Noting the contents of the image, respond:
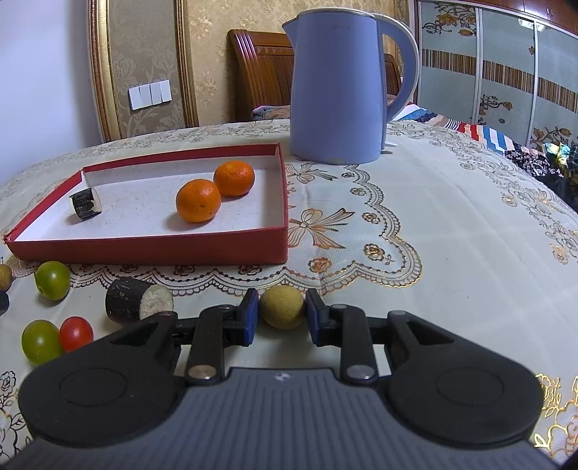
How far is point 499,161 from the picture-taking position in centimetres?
42.5

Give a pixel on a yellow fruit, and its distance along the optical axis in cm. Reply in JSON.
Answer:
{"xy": [282, 306], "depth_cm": 12.9}

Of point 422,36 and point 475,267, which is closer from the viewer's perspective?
point 475,267

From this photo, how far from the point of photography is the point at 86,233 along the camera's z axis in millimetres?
250

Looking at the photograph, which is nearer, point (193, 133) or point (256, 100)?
point (193, 133)

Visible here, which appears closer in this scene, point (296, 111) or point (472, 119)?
point (296, 111)

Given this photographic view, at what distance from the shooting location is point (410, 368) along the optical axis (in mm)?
53

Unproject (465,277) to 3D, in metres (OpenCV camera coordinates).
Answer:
(0.149, 0.039, 0.178)

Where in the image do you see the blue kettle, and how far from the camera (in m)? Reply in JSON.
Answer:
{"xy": [340, 83], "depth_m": 0.325}

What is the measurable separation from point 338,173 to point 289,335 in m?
0.252

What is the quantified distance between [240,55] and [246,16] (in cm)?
27.9

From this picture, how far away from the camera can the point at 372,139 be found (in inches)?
14.64

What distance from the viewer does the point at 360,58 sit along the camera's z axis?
307 millimetres

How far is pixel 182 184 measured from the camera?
1.086 feet

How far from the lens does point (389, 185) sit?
12.33 inches

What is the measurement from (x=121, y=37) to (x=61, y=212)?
33.42 inches

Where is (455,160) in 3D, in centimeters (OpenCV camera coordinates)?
(31.3, -12.2, 40.0)

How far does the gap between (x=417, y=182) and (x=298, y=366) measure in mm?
287

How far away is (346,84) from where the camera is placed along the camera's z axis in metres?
0.324
